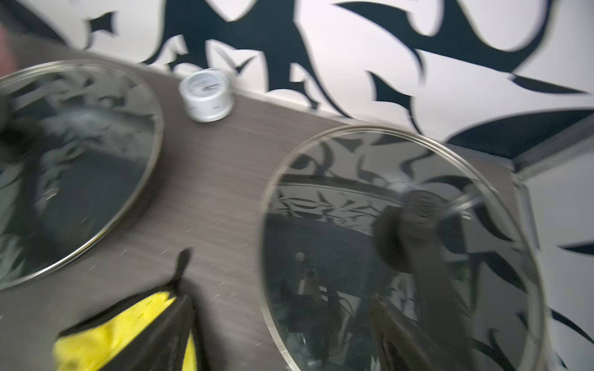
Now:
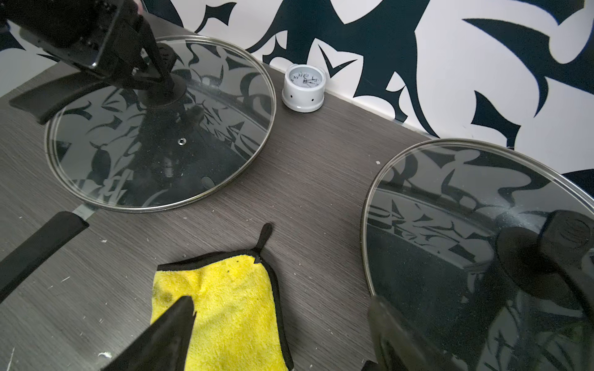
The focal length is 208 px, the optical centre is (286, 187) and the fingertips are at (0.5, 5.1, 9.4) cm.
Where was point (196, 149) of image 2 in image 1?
[75, 195]
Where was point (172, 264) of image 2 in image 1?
[77, 326]
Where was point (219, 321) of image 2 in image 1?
out of view
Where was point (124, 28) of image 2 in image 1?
out of view
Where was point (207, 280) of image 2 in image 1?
[119, 331]
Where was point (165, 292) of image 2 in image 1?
[70, 359]
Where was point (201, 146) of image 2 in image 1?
[81, 190]
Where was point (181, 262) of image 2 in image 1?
[87, 321]
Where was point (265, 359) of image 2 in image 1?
out of view
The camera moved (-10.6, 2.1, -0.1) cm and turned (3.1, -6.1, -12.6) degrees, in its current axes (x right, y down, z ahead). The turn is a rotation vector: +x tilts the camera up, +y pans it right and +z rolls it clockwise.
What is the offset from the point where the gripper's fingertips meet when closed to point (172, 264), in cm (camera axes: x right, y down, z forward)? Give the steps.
Same point in image 1: (77, 326)
Lens distortion: small
Without the rotation = (77, 326) rotated by (-3.1, 6.1, 12.6) degrees = (88, 284)
Disparity in x = 88 - 172 = -84 px
Pixels from centre = 88 - 286 = -198 px
Depth = (focal length · move right - pixels from centre · move ahead) / disparity = (208 · (-10.6) - (-198) · (-0.1)) / (-84) = (-2204.8 - 19.8) / (-84) = -2224.6 / (-84) = 26.5 cm
Right of the camera ≈ -14.6 cm
Down from the camera ≈ 9.1 cm
Offset = (right, down, depth) - fingertips = (-14.6, 9.1, 26.5) - (0.5, 5.1, 9.4) = (-15.1, 4.0, 17.1) cm
Between the fingers? no
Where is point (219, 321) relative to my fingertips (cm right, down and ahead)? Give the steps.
Same point in image 1: out of view, so can't triangulate
Depth ≈ 23.8 cm
Right of the camera ≈ -7.6 cm
Down from the camera ≈ 14.3 cm
Offset = (right, down, depth) - fingertips = (-7.6, 14.3, 23.8) - (0.5, 5.1, 9.4) = (-8.1, 9.2, 14.4) cm
Between the fingers? no
